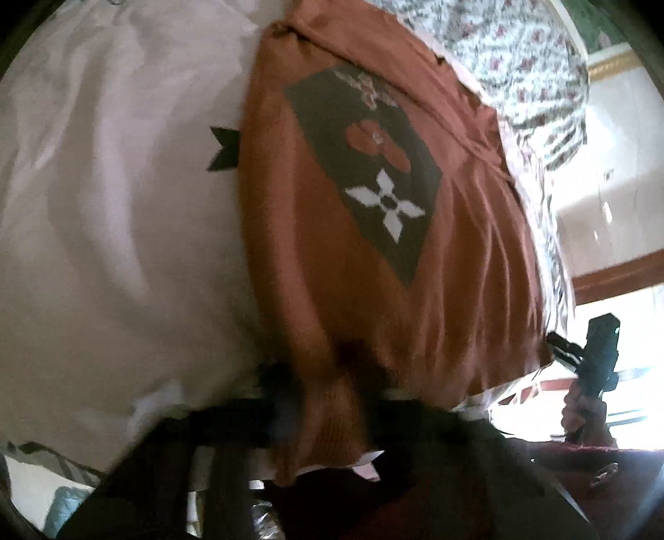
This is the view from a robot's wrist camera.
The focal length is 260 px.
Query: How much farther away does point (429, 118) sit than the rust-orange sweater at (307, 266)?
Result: 12.6 centimetres
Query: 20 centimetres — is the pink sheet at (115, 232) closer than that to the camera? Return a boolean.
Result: True
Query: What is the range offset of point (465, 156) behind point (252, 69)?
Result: 15.9 centimetres
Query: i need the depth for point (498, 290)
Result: 23.6 centimetres
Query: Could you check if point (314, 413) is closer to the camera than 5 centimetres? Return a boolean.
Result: False
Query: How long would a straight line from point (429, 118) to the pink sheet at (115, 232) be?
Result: 32.3 centimetres
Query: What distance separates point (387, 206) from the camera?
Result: 16.2 centimetres
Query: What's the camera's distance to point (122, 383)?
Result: 6.9 centimetres
